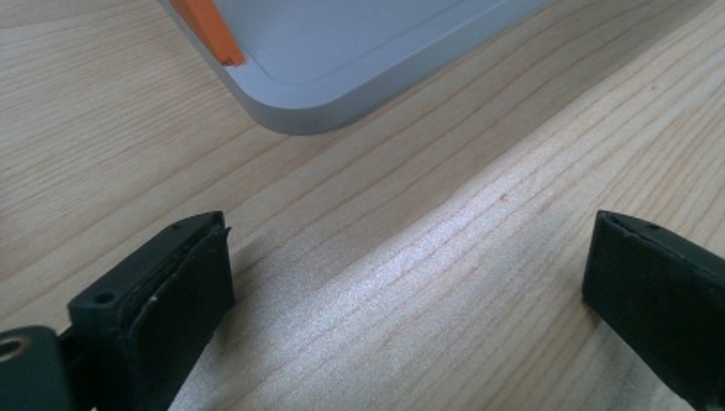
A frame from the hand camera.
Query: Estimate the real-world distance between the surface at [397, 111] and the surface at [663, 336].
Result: About 9cm
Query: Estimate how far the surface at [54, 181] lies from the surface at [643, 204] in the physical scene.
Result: About 17cm
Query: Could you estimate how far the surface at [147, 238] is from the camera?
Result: About 11cm
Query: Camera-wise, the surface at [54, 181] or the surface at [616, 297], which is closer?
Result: The surface at [616, 297]
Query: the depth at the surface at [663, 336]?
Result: About 7cm
